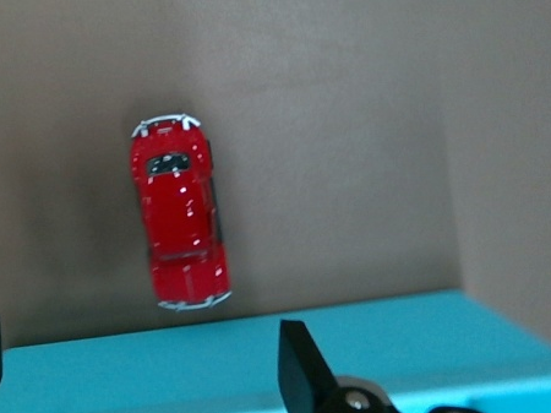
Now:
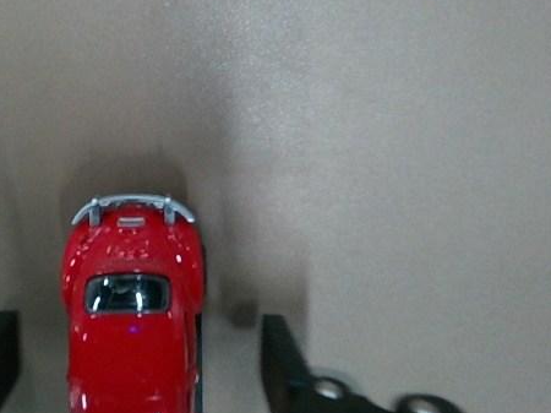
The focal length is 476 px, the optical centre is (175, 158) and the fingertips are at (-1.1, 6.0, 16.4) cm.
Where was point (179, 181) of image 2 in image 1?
[189, 105]
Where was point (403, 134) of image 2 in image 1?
[318, 58]
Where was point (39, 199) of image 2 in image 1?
[109, 123]
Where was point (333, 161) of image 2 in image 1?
[278, 80]
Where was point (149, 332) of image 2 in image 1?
[181, 181]
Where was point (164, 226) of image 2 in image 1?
[183, 130]
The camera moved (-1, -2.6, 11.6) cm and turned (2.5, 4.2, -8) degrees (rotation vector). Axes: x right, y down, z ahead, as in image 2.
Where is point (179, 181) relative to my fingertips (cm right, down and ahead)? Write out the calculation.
Match in image 1: (189, 105)
Lens distortion: small
With the camera's turn undone = (189, 105) rotated by (-2.5, -4.2, 8) degrees = (160, 126)
Parallax in y = 126 − 181 = -55 px
Pixels from centre = 126 − 158 = -32 px
Depth = (focal length × move down − pixels from centre × move ahead) ÷ parallax = (476 × (-2.6) − (-32) × 11.6) ÷ (-55) = (-1237.6 − (-371.2)) ÷ (-55) = -866.4 ÷ (-55) = 15.8 cm
Right of the camera = (x − centre x) × depth ÷ focal length = (179 − 175) × 15.8 ÷ 476 = 0.1 cm
Down from the camera = (y − centre y) × depth ÷ focal length = (181 − 158) × 15.8 ÷ 476 = 0.8 cm
Offset = (right, down, depth) − fingertips = (0.1, 0.8, 15.8) − (-1.1, 6.0, 16.4) = (1.2, -5.2, -0.6) cm
Between the fingers? no
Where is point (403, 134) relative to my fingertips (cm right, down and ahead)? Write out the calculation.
Match in image 1: (318, 58)
Lens distortion: small
With the camera's turn undone = (318, 58) rotated by (-2.5, -4.2, 8) degrees = (291, 99)
Parallax in x = 291 − 403 = -112 px
Pixels from centre = 291 − 175 = 116 px
Depth = (focal length × move right − pixels from centre × move ahead) ÷ parallax = (476 × (-1) − 116 × 11.6) ÷ (-112) = (-476 − 1345.6) ÷ (-112) = -1821.6 ÷ (-112) = 16.3 cm
Right of the camera = (x − centre x) × depth ÷ focal length = (403 − 175) × 16.3 ÷ 476 = 7.8 cm
Down from the camera = (y − centre y) × depth ÷ focal length = (134 − 158) × 16.3 ÷ 476 = -0.8 cm
Offset = (right, down, depth) − fingertips = (7.8, -0.8, 16.3) − (-1.1, 6.0, 16.4) = (8.9, -6.8, -0.1) cm
Between the fingers? no
